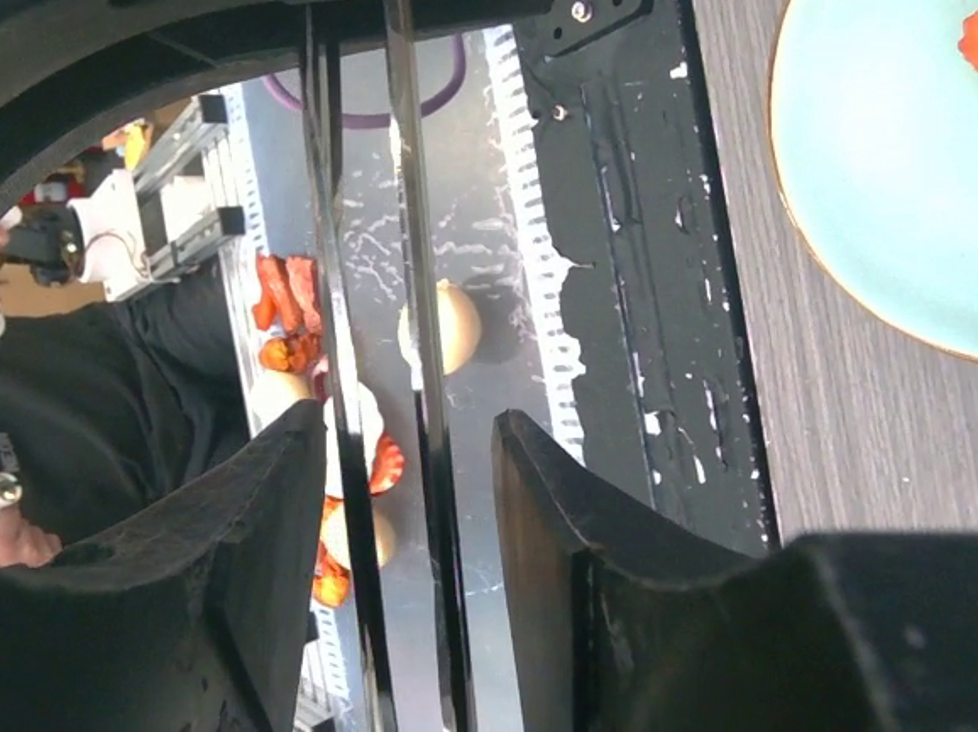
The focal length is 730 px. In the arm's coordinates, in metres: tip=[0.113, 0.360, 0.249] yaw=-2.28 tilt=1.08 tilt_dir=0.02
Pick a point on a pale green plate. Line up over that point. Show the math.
Pale green plate: pixel (965, 190)
Spot straight below the gripper: (866, 320)
Offset right in the image ≈ 0.032 m
Offset up in the image ≈ 0.051 m
Image right, in the arm's axes = (cos(yaw), sin(yaw)) = (cos(-2.28), sin(-2.28)) = (-0.651, -0.759)
Image up, in the arm's axes = (-sin(yaw), cos(yaw)) = (0.759, -0.651)
Move = offset right × image right + offset up × image up = 0.032 × (-0.651, -0.759) + 0.051 × (0.759, -0.651) = (0.018, -0.057) m
Goal = tip + move = (0.113, 0.360) + (0.018, -0.057) = (0.131, 0.303) m
Distance to move = √(0.018² + (-0.057)²) = 0.060 m
Lined up before moving (within 0.02 m)? 0.060 ≥ 0.02, so no
